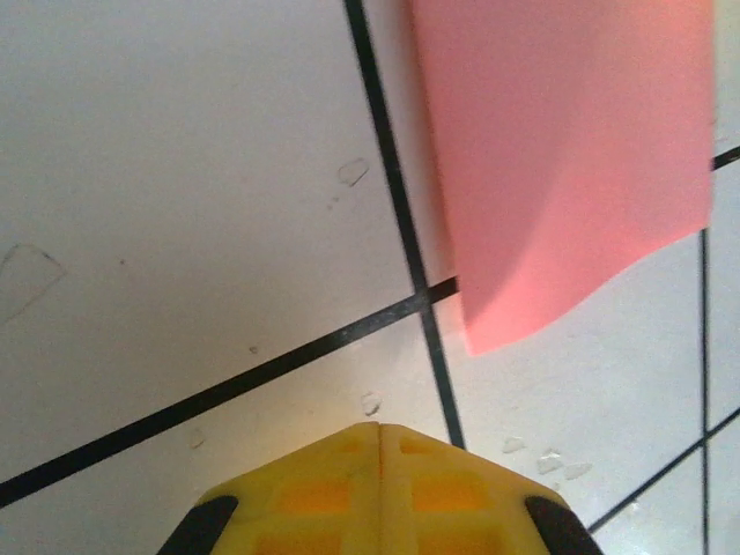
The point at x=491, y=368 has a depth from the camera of 11.1 centimeters.
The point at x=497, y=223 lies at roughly 10.1 centimeters from the camera.
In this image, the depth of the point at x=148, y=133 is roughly 7.0 centimeters.
